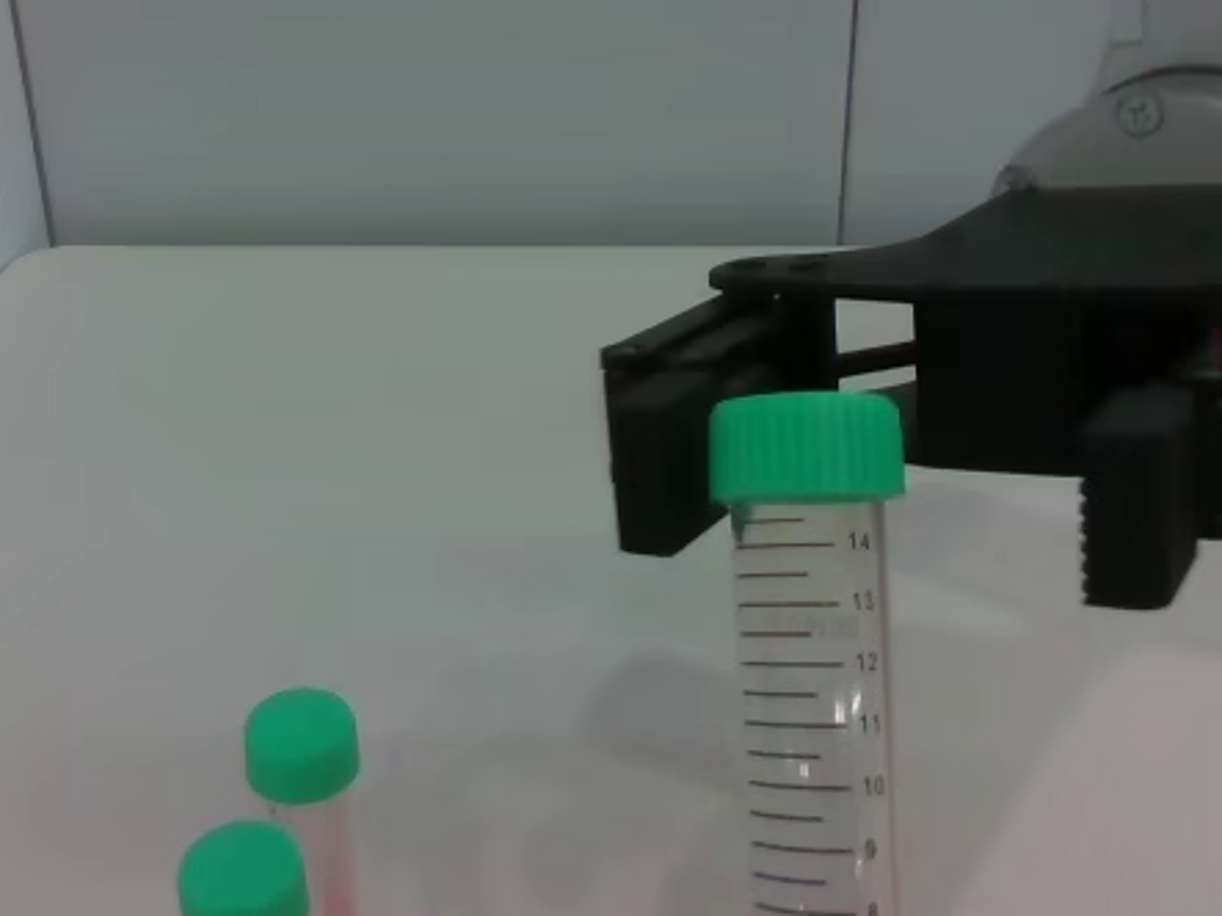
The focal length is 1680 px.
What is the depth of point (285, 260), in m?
0.794
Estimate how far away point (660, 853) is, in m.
0.440
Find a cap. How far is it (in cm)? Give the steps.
Location: (304, 757)
Endpoints: (303, 691), (303, 804)
Size in the image = 804 - 691 = 113 px
Real size ~ 2.1 cm
Distance = focal length * real size / size in the image = 1680 * 2.1 / 113 = 31.2 cm
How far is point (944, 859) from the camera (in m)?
0.435
